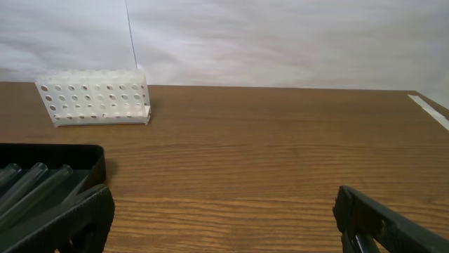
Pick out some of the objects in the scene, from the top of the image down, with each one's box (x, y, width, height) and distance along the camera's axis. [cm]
white test tube rack: [36, 70, 115, 56], 42.4 cm
black plastic tray: [0, 143, 106, 109], 33.2 cm
clear glass test tube: [0, 162, 48, 53], 29.7 cm
clear glass test tube: [0, 163, 22, 24], 32.1 cm
clear glass test tube: [0, 165, 73, 66], 32.6 cm

